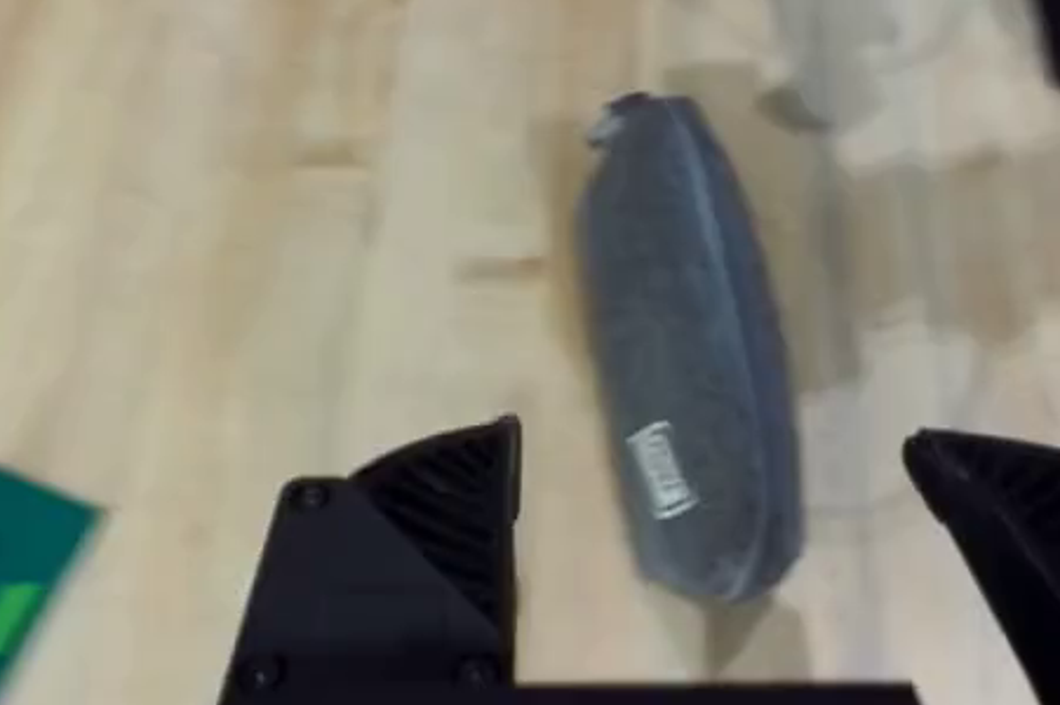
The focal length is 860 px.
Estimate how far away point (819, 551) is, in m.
0.391
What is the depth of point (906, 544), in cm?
39.4
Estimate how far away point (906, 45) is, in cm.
51.2
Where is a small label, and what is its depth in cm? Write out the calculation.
Location: (668, 487)
Endpoints: (646, 428), (677, 512)
Span in pixels = √((677 − 646)² + (512 − 428)²) = 90 px
True span ≈ 3.7 cm
Depth = focal length × true span ÷ span in pixels = 860 × 3.7 ÷ 90 = 35.4 cm
